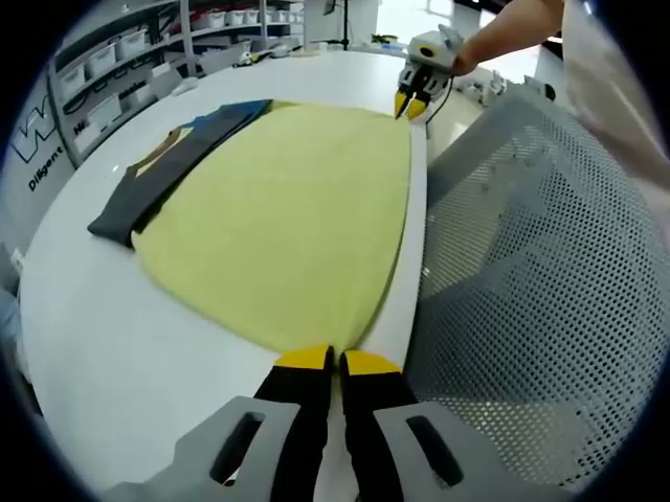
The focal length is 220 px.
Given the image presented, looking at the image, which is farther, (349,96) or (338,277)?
(349,96)

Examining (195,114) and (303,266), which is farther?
(195,114)

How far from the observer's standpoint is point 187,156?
0.788 ft

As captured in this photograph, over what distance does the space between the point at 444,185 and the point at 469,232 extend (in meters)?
0.08

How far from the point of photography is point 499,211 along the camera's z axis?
129 mm

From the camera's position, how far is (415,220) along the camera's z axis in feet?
0.61

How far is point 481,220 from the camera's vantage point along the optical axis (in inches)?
5.64

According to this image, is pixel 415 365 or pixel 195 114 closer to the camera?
pixel 415 365

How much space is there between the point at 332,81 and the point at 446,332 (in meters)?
0.62

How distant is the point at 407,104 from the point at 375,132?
0.11m

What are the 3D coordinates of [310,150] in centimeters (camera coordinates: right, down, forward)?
(-3.4, -11.7, 24.1)

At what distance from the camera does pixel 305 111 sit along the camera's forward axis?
1.048 feet

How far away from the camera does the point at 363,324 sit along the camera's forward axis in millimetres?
133

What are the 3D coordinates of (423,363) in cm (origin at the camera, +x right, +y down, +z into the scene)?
(5.5, 7.5, 12.6)

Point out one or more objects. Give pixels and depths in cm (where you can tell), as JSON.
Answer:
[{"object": "dark template", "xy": [156, 178], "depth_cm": 21.3}, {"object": "pale yellow garment", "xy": [283, 221], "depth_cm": 17.7}, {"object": "white table", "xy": [94, 344]}]

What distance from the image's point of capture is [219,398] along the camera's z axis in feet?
0.32

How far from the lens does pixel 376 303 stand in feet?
0.47

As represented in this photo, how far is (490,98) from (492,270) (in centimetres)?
544.2
